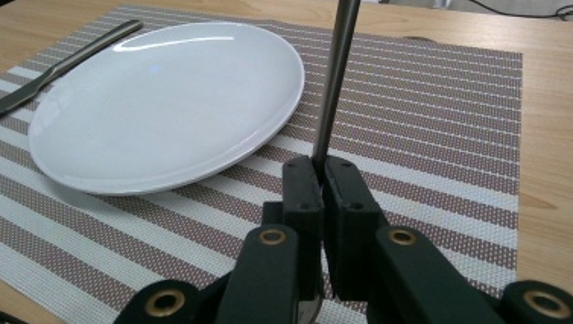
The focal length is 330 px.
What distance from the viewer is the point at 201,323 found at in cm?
5.7

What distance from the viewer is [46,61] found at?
1.112 feet

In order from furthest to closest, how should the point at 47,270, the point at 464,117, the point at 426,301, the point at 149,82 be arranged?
the point at 149,82, the point at 464,117, the point at 47,270, the point at 426,301

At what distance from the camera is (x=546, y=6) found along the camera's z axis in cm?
147.2

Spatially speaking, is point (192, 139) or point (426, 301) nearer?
point (426, 301)

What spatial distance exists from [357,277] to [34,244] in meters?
0.196

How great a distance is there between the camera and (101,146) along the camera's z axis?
231 millimetres

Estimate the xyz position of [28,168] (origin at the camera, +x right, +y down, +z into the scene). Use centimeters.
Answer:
(-18.1, 0.4, 23.1)

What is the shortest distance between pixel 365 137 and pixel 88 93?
225 mm

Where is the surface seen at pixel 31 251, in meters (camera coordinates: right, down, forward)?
(-0.143, 0.050, 0.184)

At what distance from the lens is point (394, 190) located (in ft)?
0.609

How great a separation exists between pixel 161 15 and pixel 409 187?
0.345 metres

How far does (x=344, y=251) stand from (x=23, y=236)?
0.204 m

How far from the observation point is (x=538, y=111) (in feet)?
0.707

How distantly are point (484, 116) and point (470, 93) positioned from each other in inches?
0.99

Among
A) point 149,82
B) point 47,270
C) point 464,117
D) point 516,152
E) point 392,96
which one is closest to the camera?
point 47,270

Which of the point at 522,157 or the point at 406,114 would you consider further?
the point at 406,114

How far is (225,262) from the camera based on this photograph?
168 mm

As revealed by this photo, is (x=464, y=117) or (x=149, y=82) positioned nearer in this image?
(x=464, y=117)

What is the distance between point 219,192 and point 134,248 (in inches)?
2.16

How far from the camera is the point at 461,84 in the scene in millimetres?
243

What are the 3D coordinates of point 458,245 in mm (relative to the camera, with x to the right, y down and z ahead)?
(84, 41, 160)

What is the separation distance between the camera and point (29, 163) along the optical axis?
0.768ft
